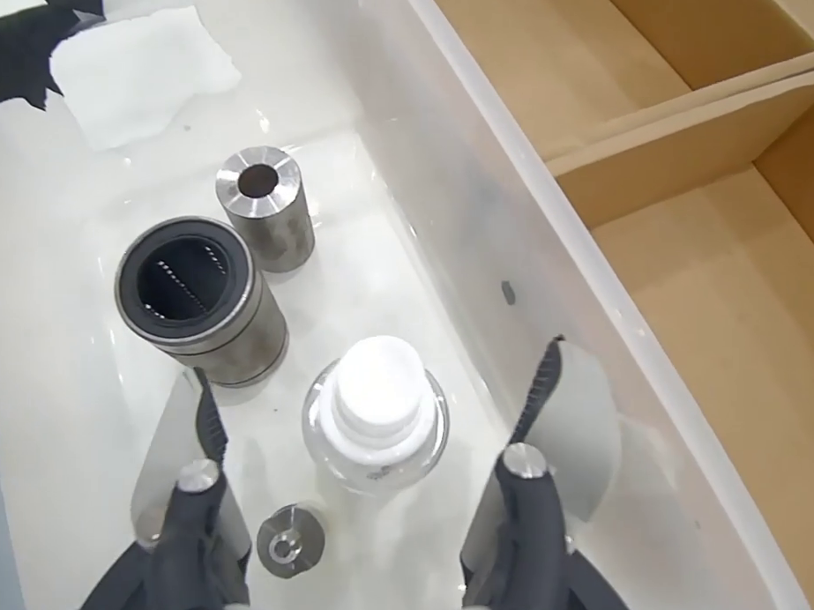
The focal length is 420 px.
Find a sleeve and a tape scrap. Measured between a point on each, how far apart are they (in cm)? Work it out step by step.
Sleeve: at (266, 210), depth ≈ 18.1 cm
Tape scrap: at (17, 55), depth ≈ 15.4 cm
Offset across the image ≈ 10.9 cm
Depth offset = 18.1 − 15.4 = 2.7 cm
Distance = √(offset across the image² + depth offset²) = √(10.9² + 2.7²) = 11.2 cm
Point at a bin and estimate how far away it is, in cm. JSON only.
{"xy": [443, 20], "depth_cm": 14.6}
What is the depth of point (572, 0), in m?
0.28
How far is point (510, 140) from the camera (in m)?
0.13
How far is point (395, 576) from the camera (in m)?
0.19
